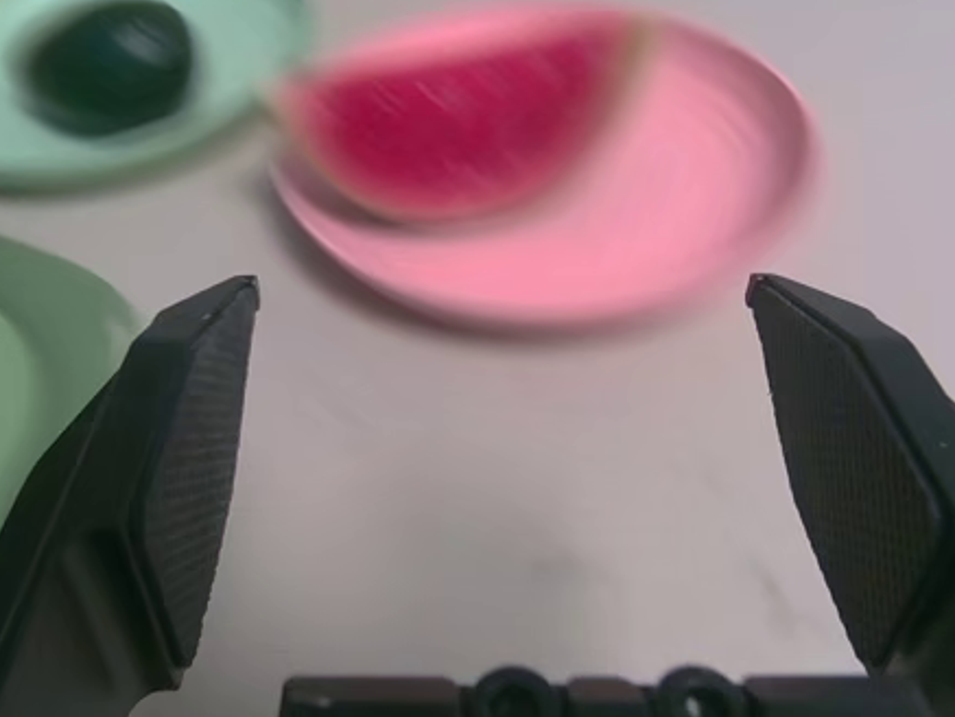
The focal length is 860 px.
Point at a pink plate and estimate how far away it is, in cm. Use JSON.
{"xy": [702, 169], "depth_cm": 32.2}
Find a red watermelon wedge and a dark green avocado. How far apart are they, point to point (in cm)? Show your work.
Red watermelon wedge: pixel (435, 140), depth ≈ 28.6 cm
Dark green avocado: pixel (105, 71), depth ≈ 33.4 cm
Offset in the image plane ≈ 13.3 cm
Depth offset = 33.4 - 28.6 = 4.8 cm
Distance = sqrt(offset in the image plane^2 + depth offset^2) = sqrt(13.3^2 + 4.8^2) = 14.1 cm
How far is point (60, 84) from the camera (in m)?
0.344
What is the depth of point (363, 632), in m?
0.205
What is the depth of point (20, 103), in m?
0.381
